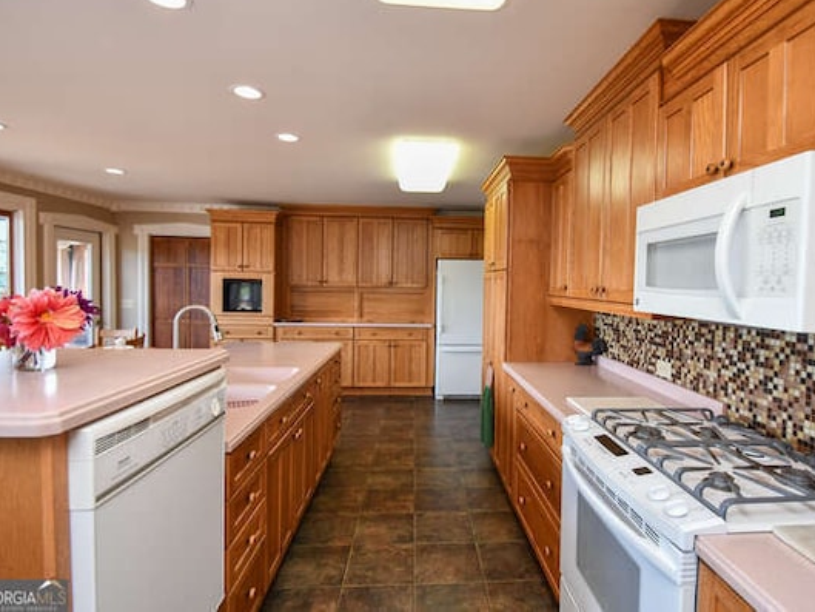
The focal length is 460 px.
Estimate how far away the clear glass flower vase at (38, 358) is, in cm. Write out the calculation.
Edge pixels: (12, 358), (57, 359)
Physical size ≈ 11.9 cm
Size in the image = √((57 − 12)² + (359 − 358)²) = 45 px
Depth = focal length × physical size ÷ size in the image = 460 × 11.9 ÷ 45 = 121.6 cm
